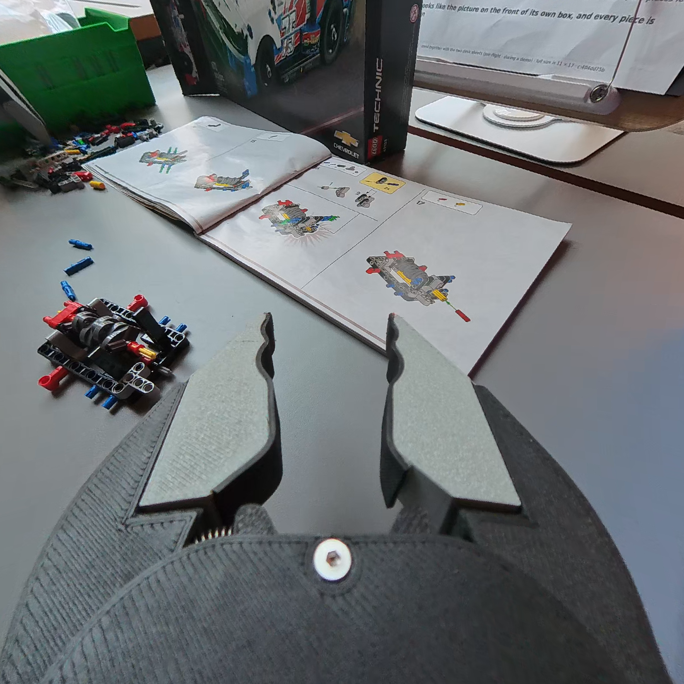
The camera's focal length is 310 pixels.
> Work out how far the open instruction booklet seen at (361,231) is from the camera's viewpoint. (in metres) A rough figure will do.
0.28 metres
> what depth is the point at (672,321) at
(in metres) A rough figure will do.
0.22 metres
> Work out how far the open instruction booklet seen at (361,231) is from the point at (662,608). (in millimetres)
280 millimetres
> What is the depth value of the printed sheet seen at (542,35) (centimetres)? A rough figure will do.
28 centimetres
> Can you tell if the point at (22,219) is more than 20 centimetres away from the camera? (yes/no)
Yes
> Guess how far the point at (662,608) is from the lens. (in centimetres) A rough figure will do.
13 centimetres
